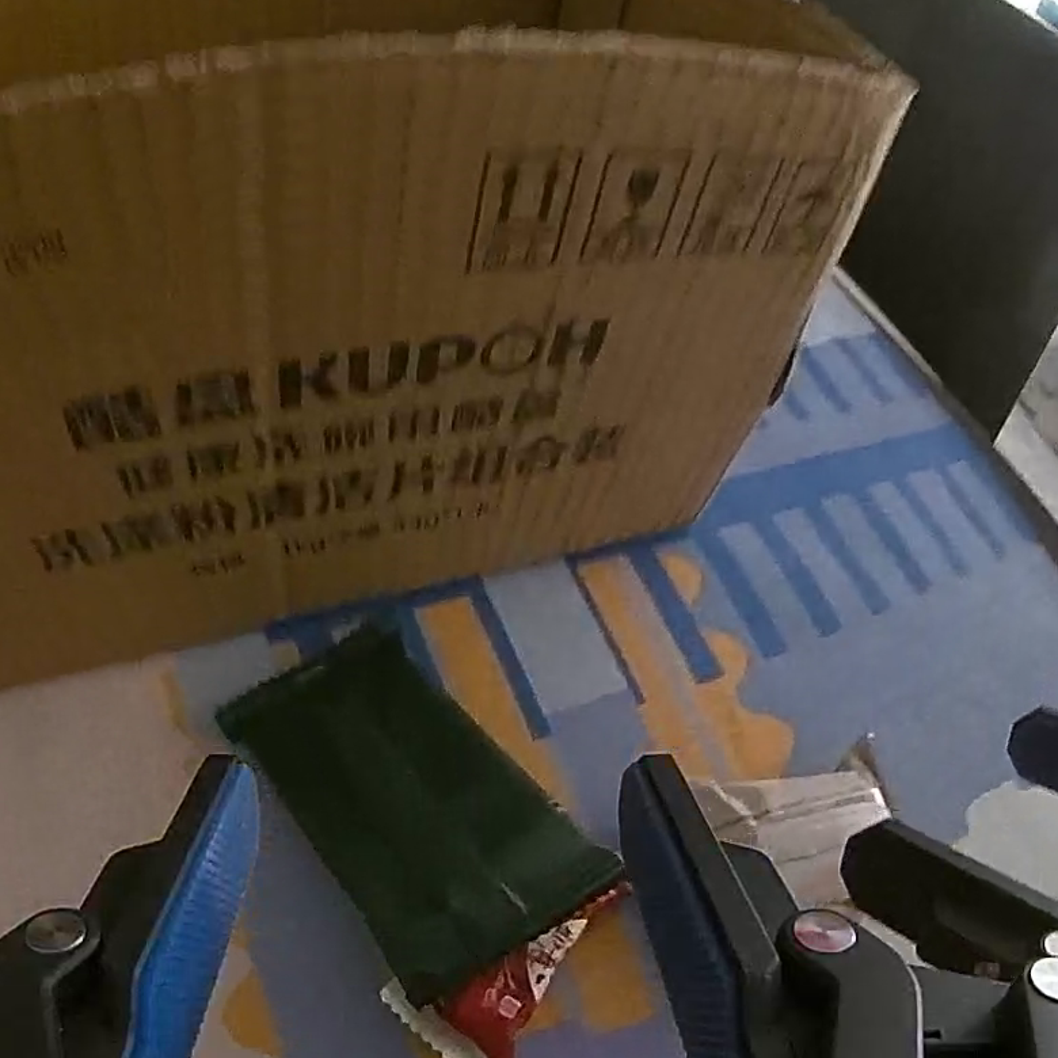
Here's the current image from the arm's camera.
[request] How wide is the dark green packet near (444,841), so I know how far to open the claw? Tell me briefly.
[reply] The dark green packet near (444,841): about 4.5cm.
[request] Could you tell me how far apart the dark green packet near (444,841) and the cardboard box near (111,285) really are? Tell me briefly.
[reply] My estimate is 12.4cm.
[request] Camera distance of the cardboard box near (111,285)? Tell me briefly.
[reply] The cardboard box near (111,285) sits about 11.3cm away.
